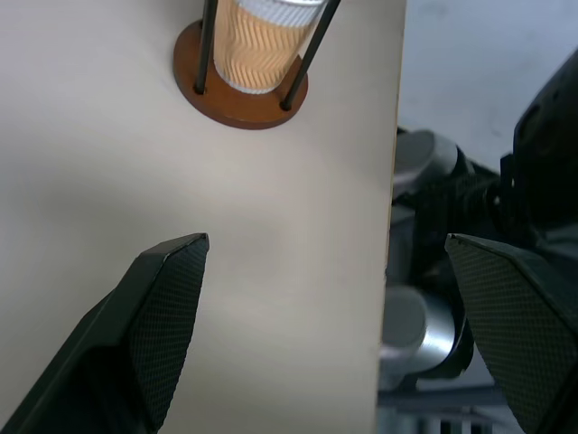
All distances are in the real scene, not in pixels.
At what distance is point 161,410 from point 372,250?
0.20 m

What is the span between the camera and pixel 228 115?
0.807 feet

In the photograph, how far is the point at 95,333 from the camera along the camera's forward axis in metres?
0.06

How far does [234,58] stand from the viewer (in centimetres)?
22.6

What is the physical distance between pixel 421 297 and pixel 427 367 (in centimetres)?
8.4

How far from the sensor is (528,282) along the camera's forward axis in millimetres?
69

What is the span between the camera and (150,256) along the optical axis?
0.08 m

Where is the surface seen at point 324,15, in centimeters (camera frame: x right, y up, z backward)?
(2.1, 11.7, -20.4)

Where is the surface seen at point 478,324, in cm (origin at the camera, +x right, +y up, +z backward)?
(4.7, -2.6, -8.7)

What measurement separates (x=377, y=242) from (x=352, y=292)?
43 mm

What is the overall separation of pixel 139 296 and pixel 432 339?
1.284ft

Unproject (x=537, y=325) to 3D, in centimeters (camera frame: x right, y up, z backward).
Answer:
(4.7, -2.0, -6.6)

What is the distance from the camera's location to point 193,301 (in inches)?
3.62

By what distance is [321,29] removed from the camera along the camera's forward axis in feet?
0.70

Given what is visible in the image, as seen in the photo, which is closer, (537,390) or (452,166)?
(537,390)

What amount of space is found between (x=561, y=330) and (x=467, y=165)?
47.5cm

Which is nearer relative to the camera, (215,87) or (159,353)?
(159,353)

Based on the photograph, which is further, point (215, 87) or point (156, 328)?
point (215, 87)

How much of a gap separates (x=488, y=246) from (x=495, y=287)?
1.0 cm

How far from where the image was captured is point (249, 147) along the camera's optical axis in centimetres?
25.0

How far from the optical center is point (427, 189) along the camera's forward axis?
1.584 ft

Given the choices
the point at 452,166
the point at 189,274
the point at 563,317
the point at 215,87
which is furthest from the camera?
the point at 452,166

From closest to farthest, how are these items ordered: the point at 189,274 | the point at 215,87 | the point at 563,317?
1. the point at 563,317
2. the point at 189,274
3. the point at 215,87
